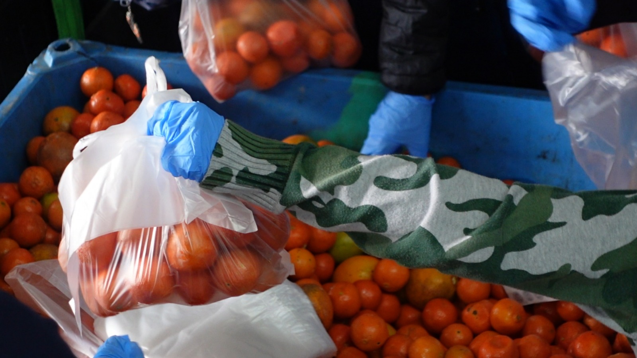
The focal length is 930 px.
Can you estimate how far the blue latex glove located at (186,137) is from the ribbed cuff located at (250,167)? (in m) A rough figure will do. I'd say 0.08 m.
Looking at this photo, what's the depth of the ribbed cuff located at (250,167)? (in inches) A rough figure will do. Roughly 41 in from the viewpoint.
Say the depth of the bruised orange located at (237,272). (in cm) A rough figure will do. The bruised orange located at (237,272) sits about 110 cm away.
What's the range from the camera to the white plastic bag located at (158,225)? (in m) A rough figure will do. Approximately 1.05 m.
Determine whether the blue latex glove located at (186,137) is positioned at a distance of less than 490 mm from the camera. no
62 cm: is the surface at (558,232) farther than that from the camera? yes
